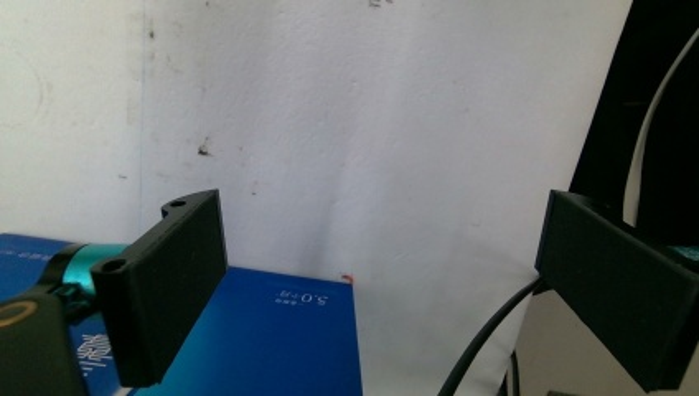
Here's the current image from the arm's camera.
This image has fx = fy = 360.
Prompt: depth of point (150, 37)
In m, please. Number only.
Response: 0.215

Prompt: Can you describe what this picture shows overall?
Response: Two dark gripper jaws reach in from the left and right over a white, slightly marked surface. A flat blue item with white printing lies at the lower left, partly hidden by the left jaw. Cables and a dark area are visible on the right.

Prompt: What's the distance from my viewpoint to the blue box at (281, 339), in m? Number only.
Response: 0.193

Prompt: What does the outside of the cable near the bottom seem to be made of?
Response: Rubber or plastic

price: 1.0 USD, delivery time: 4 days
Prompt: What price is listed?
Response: 1.0 USD

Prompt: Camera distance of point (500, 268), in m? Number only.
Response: 0.268

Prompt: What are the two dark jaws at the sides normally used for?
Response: Gripping and holding objects

